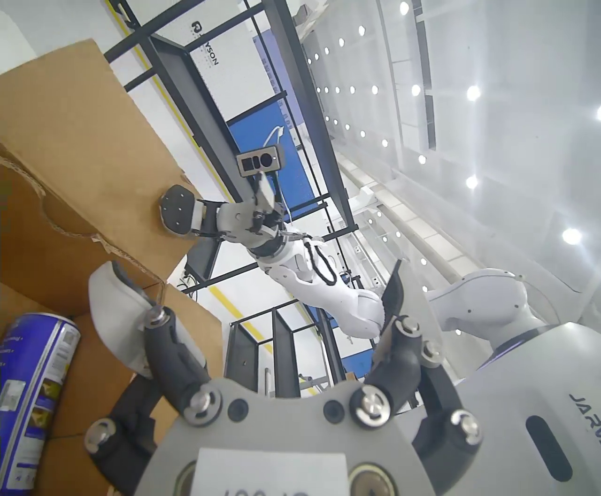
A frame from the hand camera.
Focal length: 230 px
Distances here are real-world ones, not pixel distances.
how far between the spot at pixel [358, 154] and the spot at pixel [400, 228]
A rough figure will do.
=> Somewhere around 2.3 m.
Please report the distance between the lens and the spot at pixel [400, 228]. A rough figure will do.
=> 5.3 m or so.
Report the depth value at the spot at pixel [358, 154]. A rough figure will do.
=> About 5.9 m from the camera.
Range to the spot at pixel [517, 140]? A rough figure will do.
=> It's 3.2 m away.
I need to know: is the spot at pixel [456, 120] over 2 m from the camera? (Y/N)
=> Y.
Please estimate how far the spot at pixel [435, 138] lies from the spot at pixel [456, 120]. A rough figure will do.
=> Roughly 0.5 m.
